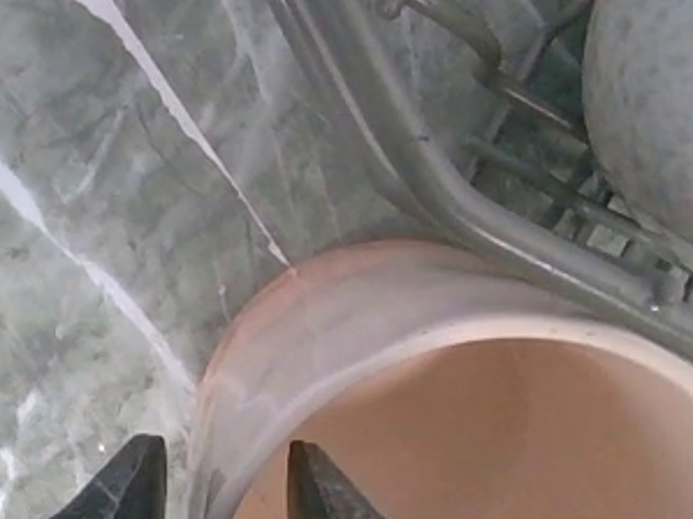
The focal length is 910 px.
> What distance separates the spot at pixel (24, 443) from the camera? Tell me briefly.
Close to 20.1 cm.
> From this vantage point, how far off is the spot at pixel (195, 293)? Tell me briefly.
20.2 cm, roughly.
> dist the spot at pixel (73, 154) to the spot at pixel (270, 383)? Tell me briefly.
Roughly 8.9 cm in a straight line.
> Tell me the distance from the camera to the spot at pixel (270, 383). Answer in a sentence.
The depth is 12.8 cm.
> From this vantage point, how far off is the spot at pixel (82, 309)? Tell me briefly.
Somewhere near 19.8 cm.
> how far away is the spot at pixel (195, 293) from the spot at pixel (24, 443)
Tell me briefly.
Close to 5.4 cm.
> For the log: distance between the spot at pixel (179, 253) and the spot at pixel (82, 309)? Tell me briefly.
Straight line: 2.5 cm.
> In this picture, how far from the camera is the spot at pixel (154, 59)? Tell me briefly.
Depth: 19.2 cm.
